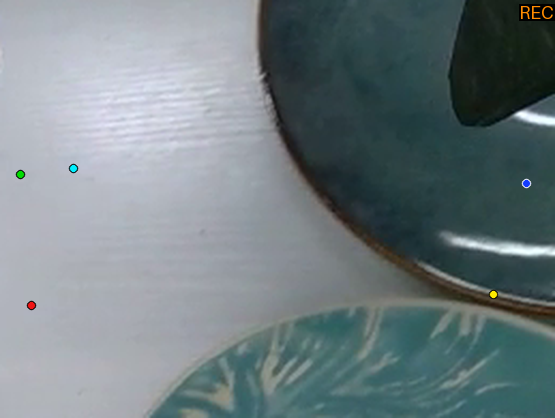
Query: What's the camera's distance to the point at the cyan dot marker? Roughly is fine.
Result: 0.34 meters
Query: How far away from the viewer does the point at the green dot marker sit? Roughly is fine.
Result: 0.35 meters
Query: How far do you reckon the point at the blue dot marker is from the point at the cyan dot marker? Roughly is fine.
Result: 0.17 meters
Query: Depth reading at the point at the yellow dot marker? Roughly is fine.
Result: 0.25 meters
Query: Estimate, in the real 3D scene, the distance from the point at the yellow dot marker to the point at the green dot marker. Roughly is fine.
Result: 0.20 meters
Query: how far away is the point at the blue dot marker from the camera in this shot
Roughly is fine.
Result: 0.28 meters
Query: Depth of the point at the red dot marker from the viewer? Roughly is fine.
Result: 0.33 meters
